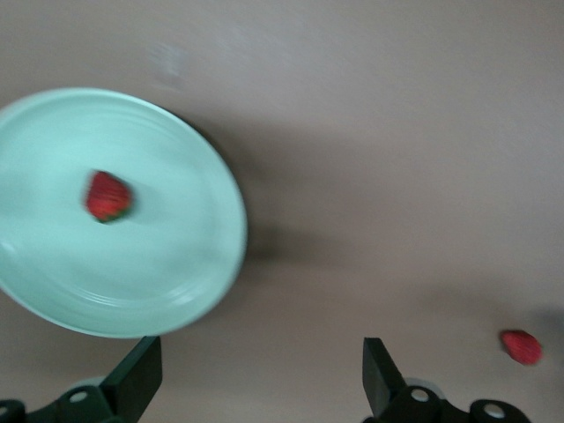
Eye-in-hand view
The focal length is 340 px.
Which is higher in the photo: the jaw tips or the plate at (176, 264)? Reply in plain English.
In the photo, the plate at (176, 264) appears higher than the jaw tips.

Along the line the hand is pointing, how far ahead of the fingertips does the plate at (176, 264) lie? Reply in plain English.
Looking down the gripper's axis, the fingertips are behind the plate at (176, 264) by 129 mm.

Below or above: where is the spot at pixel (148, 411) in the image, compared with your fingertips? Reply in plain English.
The spot at pixel (148, 411) appears below the fingertips in the image.

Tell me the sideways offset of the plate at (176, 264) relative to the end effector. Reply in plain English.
Seen from the wrist camera, the plate at (176, 264) is offset from the fingertips by 83 mm left.

